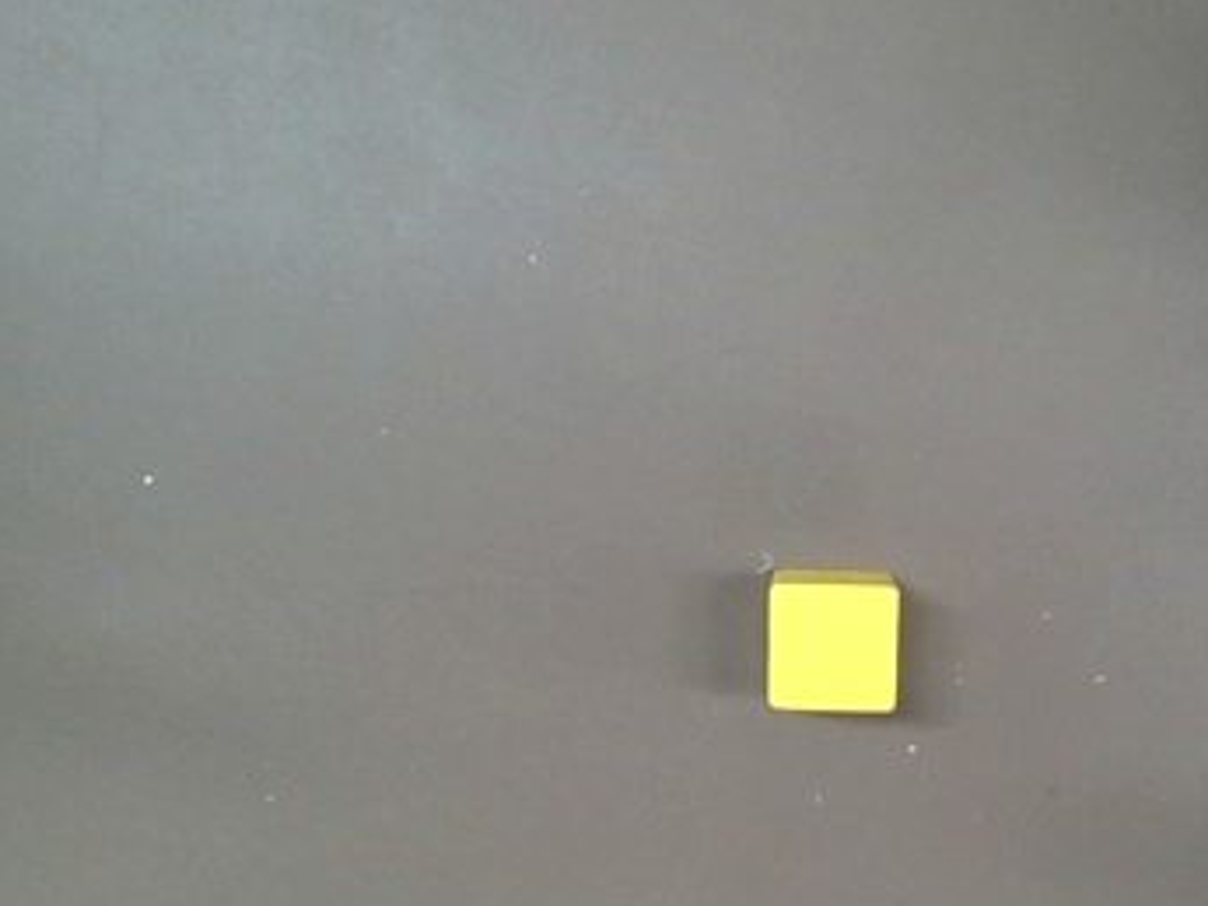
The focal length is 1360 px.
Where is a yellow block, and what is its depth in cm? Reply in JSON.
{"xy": [831, 620], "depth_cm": 52.1}
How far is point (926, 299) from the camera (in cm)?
55.2
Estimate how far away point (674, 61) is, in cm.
54.4
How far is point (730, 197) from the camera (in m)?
0.550
